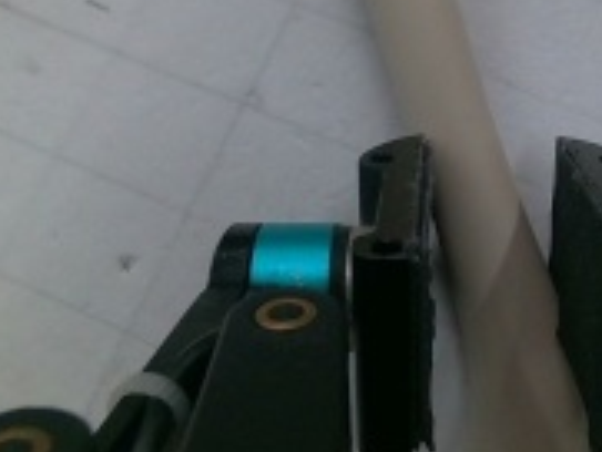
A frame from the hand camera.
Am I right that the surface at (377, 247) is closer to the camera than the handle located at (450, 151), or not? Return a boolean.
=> True
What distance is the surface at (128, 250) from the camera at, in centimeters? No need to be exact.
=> 12 centimeters
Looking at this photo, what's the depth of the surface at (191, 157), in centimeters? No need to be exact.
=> 12 centimeters
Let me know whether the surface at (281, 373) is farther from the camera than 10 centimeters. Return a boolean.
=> False
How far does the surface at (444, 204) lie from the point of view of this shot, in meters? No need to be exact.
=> 0.10 meters
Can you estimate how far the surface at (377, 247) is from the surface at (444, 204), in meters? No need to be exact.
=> 0.03 meters
